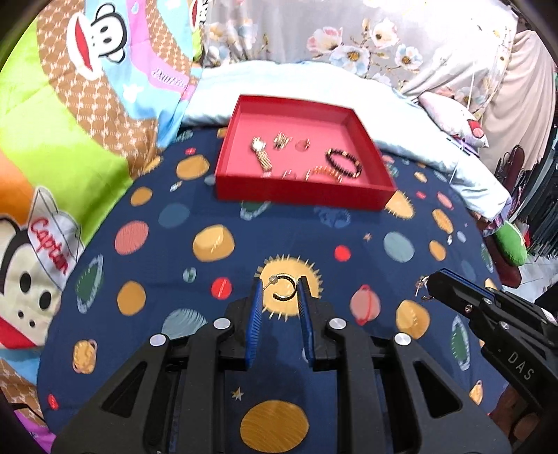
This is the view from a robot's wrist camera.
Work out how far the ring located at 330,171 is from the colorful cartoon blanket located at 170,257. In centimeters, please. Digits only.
26.0
